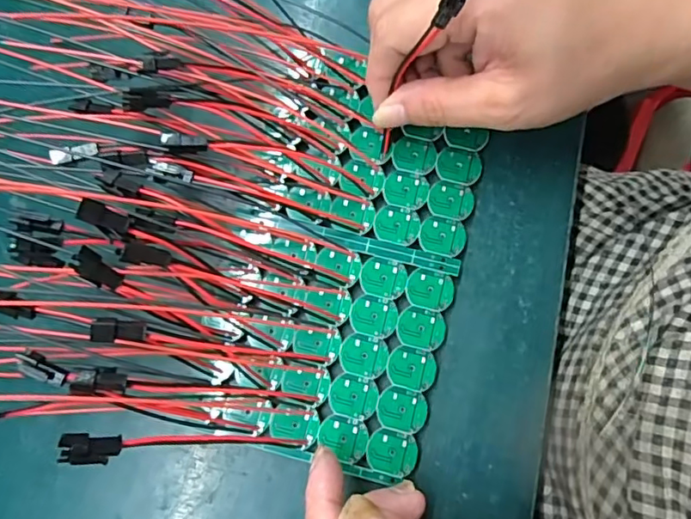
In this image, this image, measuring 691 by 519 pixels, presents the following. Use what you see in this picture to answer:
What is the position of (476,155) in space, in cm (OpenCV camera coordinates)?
(6.4, -5.1, 26.9)

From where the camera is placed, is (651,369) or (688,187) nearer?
(651,369)

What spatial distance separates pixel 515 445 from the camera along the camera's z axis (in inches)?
9.65

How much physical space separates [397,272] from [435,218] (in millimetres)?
32

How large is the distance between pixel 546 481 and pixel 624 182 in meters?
0.22

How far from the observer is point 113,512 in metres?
0.24

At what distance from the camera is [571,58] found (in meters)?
0.21

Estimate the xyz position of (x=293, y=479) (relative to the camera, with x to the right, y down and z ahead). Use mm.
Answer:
(-23, 99, 246)

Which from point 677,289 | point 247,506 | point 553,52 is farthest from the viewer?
point 677,289

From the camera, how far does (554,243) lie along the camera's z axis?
26.9cm

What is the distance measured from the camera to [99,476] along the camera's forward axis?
24.8 centimetres

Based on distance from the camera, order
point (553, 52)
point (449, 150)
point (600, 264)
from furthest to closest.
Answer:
point (600, 264), point (449, 150), point (553, 52)

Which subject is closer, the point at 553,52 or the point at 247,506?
the point at 553,52

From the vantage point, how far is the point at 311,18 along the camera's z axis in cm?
30.4

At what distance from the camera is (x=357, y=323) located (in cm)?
25.2

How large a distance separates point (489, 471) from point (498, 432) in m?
0.02

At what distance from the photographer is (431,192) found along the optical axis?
0.27 meters

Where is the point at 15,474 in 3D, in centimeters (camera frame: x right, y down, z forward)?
(-14.9, 9.7, 24.8)

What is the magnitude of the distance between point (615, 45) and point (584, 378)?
0.18m

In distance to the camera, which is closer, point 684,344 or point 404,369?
point 404,369

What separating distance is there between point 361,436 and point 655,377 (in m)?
0.16

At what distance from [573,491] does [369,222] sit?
191 millimetres

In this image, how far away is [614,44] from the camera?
207 mm
